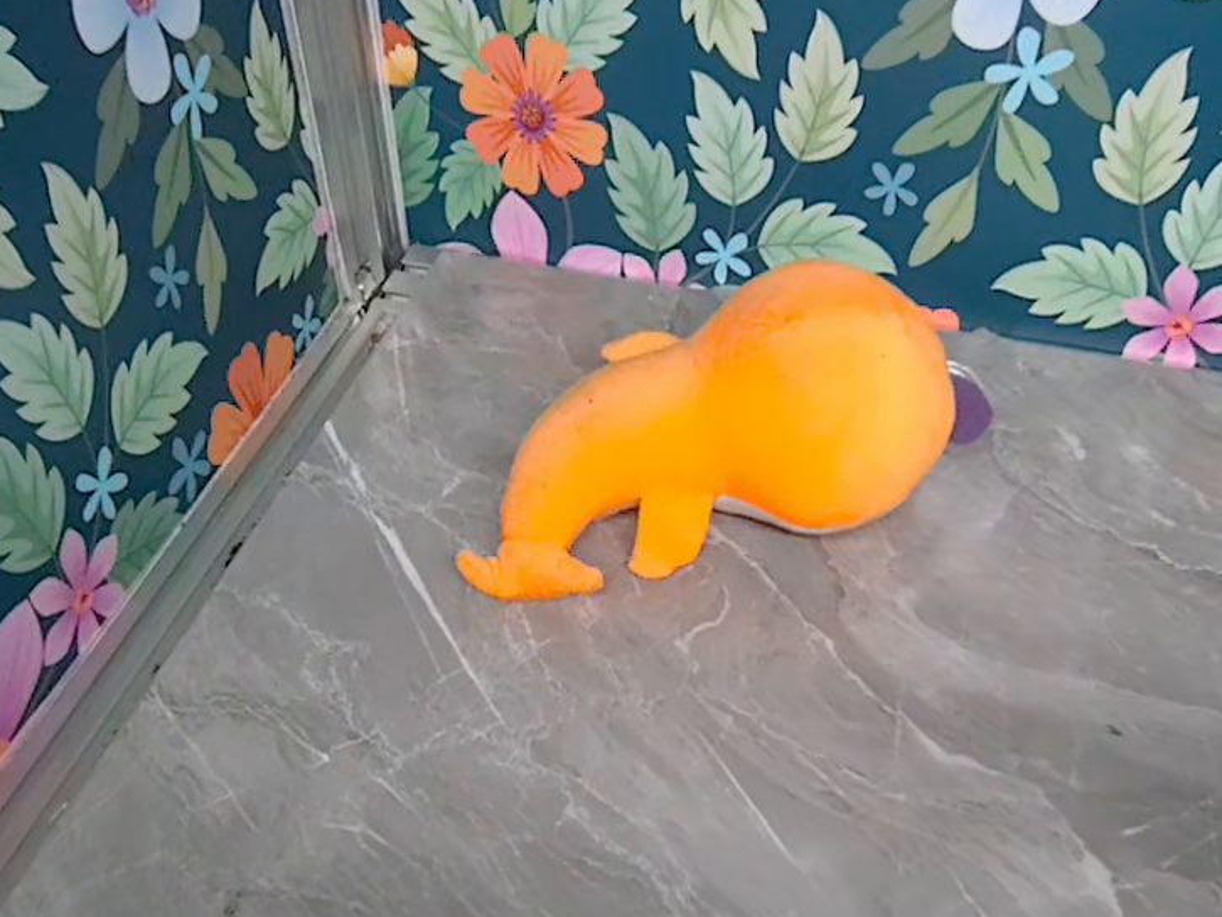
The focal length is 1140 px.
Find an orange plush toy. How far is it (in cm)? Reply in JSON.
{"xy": [782, 418], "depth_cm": 46.6}
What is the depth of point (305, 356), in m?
0.693
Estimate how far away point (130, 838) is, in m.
0.411
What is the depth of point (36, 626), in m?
0.504
